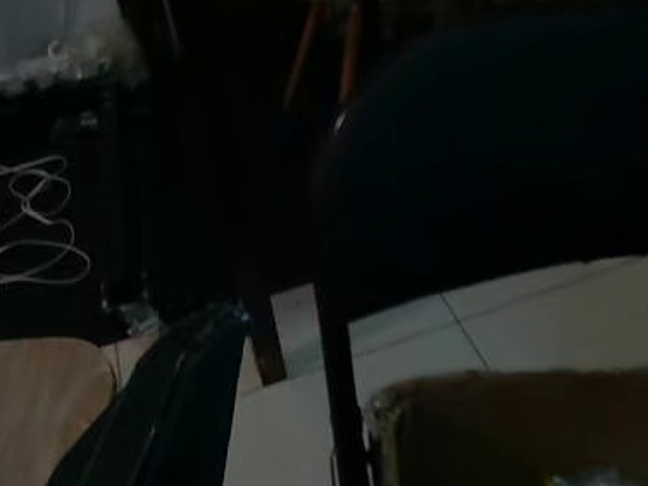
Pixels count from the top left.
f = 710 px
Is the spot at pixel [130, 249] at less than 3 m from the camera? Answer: yep
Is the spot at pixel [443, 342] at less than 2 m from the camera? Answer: yep
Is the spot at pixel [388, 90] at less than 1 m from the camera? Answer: yep
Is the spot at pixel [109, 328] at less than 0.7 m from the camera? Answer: nope
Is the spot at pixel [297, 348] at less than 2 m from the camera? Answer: yep
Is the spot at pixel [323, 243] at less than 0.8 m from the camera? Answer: yep
